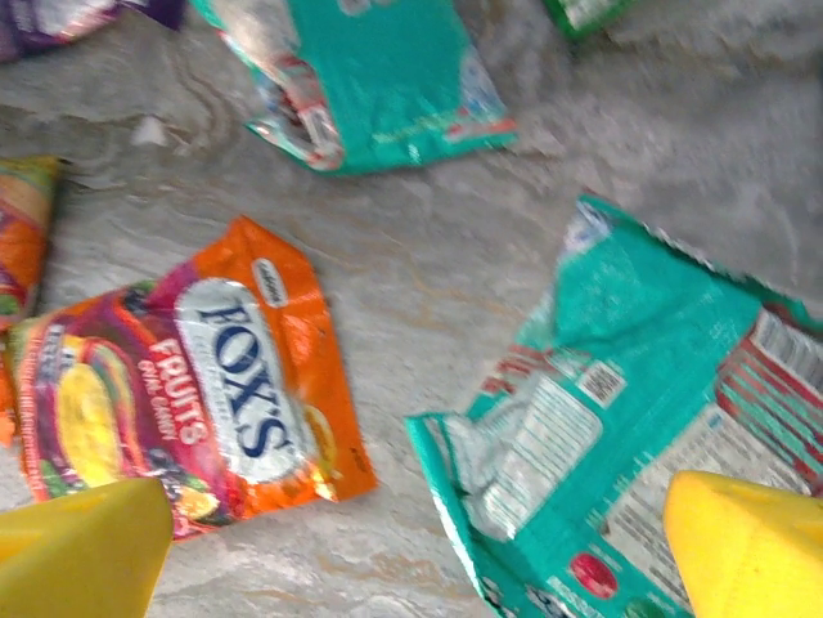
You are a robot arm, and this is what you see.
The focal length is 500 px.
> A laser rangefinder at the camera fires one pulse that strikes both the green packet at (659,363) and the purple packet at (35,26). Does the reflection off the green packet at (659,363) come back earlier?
Yes.
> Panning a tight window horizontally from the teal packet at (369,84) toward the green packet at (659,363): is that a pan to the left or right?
Right.
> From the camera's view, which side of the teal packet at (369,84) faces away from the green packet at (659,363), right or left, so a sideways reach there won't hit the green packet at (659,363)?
Left.
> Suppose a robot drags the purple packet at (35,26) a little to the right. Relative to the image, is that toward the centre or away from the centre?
Toward the centre.
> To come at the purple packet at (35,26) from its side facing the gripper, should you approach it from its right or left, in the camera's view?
Right.
